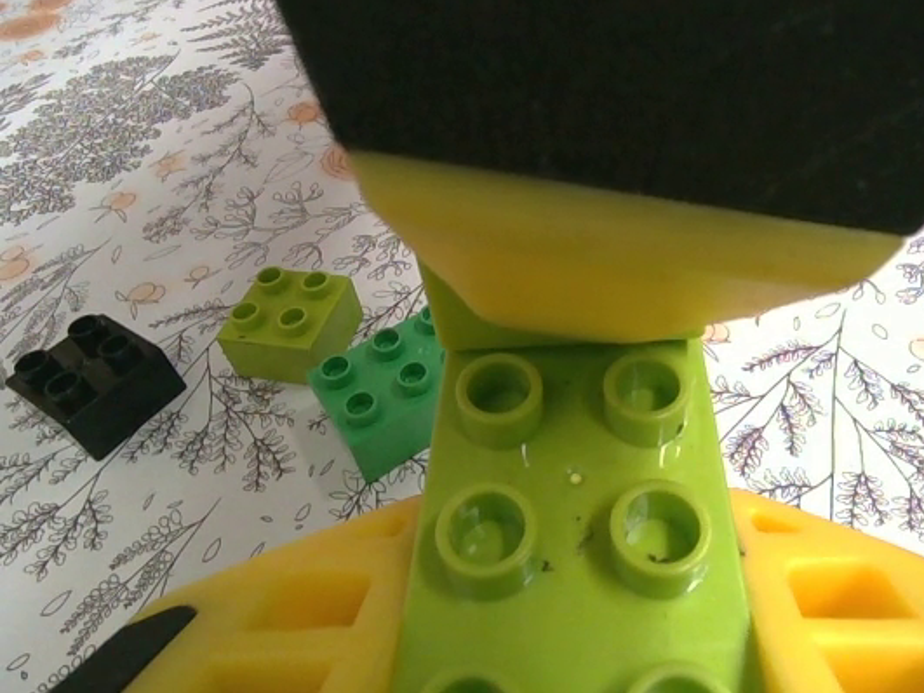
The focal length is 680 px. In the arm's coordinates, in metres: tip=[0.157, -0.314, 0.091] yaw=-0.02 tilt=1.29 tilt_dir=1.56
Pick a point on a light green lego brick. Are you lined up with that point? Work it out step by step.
Light green lego brick: pixel (566, 558)
Going straight down, the gripper lands at: (575, 527)
Offset right in the picture ≈ 0.000 m
Offset up in the picture ≈ -0.017 m
Picture right, in the arm's axes = (cos(yaw), sin(yaw)) = (cos(-0.02), sin(-0.02)) = (1.000, -0.020)
Picture up, in the arm's axes = (-sin(yaw), cos(yaw)) = (0.020, 1.000)
Move = offset right × picture right + offset up × picture up = 0.000 × (1.000, -0.020) + (-0.017) × (0.020, 1.000) = (0.000, -0.017) m
Goal = tip + move = (0.157, -0.314) + (0.000, -0.017) = (0.157, -0.331) m
Distance to move = √(0.000² + (-0.017)²) = 0.017 m
Lined up (within 0.02 m)? 0.017 < 0.02, so yes
